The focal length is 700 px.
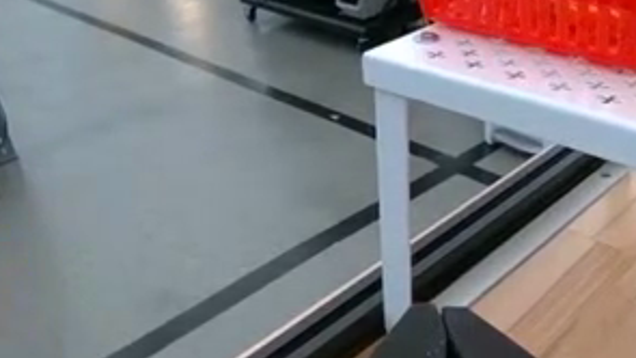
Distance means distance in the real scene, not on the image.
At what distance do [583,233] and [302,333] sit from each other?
0.17m

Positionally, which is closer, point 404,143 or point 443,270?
point 404,143

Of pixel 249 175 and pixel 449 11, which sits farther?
pixel 249 175

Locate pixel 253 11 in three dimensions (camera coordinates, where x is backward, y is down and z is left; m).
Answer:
(-3.707, -0.858, 0.322)

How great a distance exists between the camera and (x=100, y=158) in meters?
2.39

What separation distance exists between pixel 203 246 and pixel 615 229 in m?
1.57

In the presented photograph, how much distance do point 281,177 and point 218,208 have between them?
0.23 metres

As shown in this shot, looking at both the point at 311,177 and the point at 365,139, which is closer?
the point at 311,177

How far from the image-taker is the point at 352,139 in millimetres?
2347

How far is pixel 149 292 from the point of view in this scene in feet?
5.65

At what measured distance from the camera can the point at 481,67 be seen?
22.6 cm

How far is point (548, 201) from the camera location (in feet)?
1.30

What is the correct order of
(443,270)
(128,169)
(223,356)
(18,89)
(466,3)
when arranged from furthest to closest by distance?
(18,89) → (128,169) → (223,356) → (443,270) → (466,3)

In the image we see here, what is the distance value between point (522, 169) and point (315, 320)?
0.17 metres

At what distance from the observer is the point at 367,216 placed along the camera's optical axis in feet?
6.27

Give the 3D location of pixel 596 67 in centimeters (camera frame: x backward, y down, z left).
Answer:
(-21.8, -3.5, -8.9)

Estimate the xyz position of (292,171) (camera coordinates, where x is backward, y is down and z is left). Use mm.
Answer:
(-2183, -21, 74)

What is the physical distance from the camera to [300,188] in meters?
2.08

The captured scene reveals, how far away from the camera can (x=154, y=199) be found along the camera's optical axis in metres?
2.12

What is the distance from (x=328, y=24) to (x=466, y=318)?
3.08 metres

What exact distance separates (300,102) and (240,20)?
1.11 metres

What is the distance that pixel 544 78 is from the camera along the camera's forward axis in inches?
8.47

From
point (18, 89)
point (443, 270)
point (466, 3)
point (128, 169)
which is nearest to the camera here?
point (466, 3)
